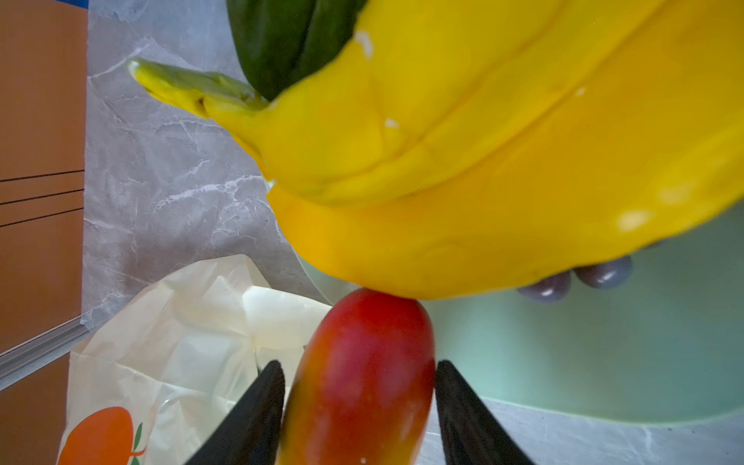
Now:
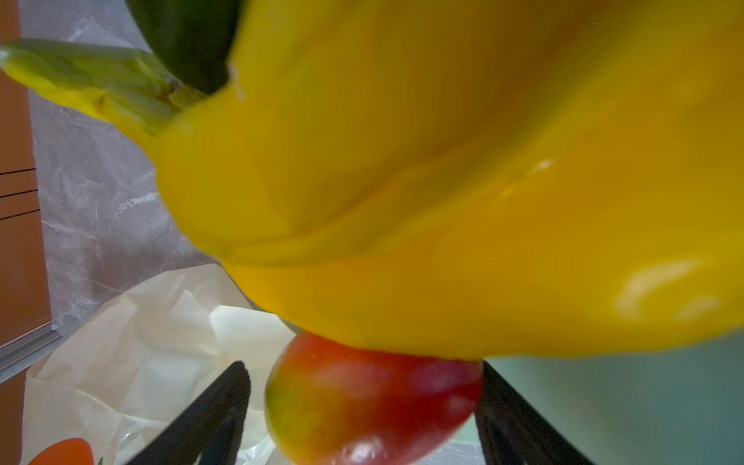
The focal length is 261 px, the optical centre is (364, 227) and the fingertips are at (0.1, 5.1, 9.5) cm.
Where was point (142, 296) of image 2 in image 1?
[178, 282]
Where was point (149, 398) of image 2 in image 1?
[186, 369]
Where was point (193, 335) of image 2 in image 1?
[223, 318]
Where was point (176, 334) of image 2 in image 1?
[208, 318]
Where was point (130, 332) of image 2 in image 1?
[168, 312]
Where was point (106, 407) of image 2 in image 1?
[147, 377]
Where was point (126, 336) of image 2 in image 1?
[164, 316]
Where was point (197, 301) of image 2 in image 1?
[230, 285]
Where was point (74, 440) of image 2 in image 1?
[114, 408]
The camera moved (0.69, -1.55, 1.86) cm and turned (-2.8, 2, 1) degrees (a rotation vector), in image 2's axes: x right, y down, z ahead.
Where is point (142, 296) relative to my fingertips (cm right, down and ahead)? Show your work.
In image 1: (178, 282)
Lens distortion: small
With the camera's turn undone = (178, 282) rotated by (2.8, -2, -1) degrees = (167, 273)
Disparity in x = 167 − 142 = 25 px
Pixels from centre = 167 − 364 = -197 px
Depth = (focal length × move right − pixels from centre × move ahead) ÷ disparity = (261 × 0.69 − (-197) × 1.86) ÷ 25 = (180.09 − (-366.42)) ÷ 25 = 546.51 ÷ 25 = 21.9 cm
Right of the camera ≈ -18.6 cm
Down from the camera ≈ 5.4 cm
Offset = (right, down, depth) − fingertips = (-18.6, 5.4, 21.9) − (0.1, 5.1, 9.5) = (-18.7, 0.3, 12.4) cm
Between the fingers? no
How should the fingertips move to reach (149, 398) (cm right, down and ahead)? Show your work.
In image 1: (186, 369)
Lens distortion: small
With the camera's turn undone = (186, 369) rotated by (2.8, -2, -1) degrees = (180, 359)
Disparity in y = 359 − 398 = -39 px
Pixels from centre = 359 − 227 = 132 px
Depth = (focal length × move down − pixels from centre × move ahead) ÷ disparity = (261 × (-1.55) − 132 × 1.86) ÷ (-39) = (-404.55 − 245.52) ÷ (-39) = -650.07 ÷ (-39) = 16.7 cm
Right of the camera ≈ -13.8 cm
Down from the camera ≈ 10.2 cm
Offset = (right, down, depth) − fingertips = (-13.8, 10.2, 16.7) − (0.1, 5.1, 9.5) = (-13.9, 5.1, 7.2) cm
Between the fingers? no
